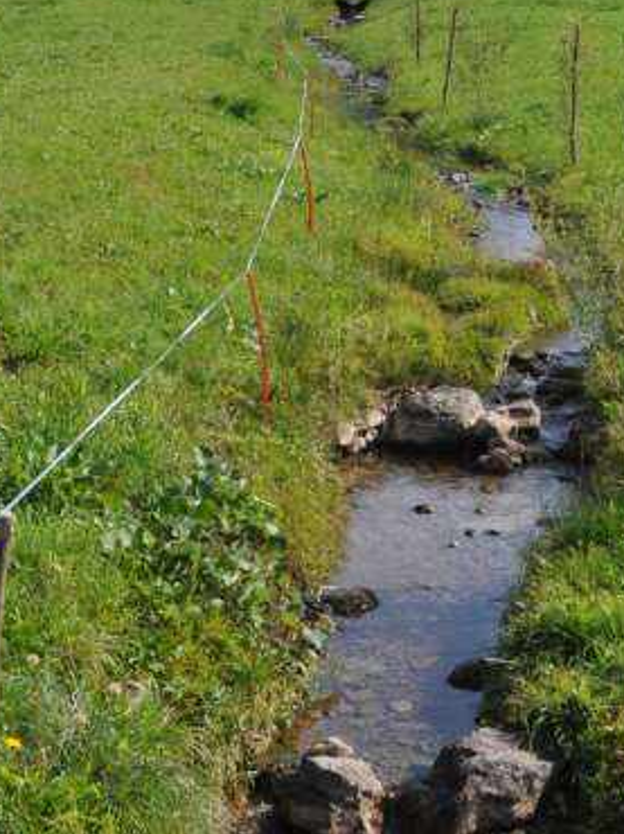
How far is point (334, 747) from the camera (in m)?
9.953
